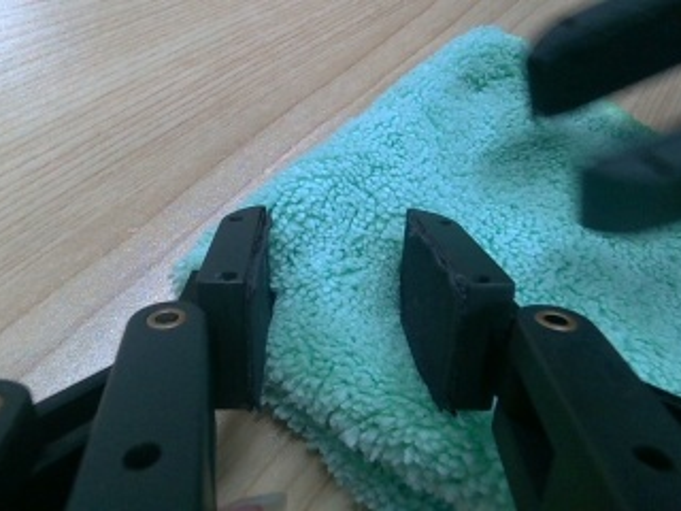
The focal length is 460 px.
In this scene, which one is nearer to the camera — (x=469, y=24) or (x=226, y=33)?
(x=226, y=33)

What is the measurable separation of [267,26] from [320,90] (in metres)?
0.03

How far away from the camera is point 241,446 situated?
0.320ft

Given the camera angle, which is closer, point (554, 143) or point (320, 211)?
point (320, 211)

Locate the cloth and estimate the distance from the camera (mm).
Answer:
(494, 213), 120 mm

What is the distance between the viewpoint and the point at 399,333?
0.322ft

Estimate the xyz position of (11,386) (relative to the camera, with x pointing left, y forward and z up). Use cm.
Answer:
(4.2, 5.5, -1.7)

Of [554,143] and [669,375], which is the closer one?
[669,375]

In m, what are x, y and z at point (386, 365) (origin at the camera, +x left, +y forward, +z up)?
(-0.009, 0.092, -0.022)

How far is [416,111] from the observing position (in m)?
0.13

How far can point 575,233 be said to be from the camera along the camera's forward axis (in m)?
0.12

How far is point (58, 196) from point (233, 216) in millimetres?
55

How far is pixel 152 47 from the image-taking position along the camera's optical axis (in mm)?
143

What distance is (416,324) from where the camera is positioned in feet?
0.30

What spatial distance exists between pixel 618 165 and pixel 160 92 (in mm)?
120

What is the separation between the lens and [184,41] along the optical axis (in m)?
0.15

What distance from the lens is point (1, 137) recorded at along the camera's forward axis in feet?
0.39

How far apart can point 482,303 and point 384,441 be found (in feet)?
0.10
